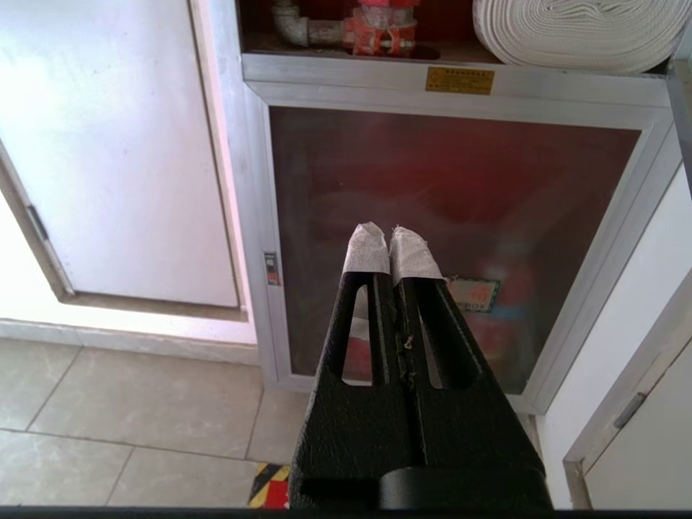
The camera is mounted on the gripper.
Query: Could you estimate how far the point at (229, 494) is from the camera (centimeters)? Round it.
Result: about 115 cm
Query: What's the distance to the point at (6, 188) from the camera position (centimeters)? Round it.
Result: about 113 cm
Query: depth from camera for the point at (289, 380)
[centimeters] Round it.
Result: about 117 cm
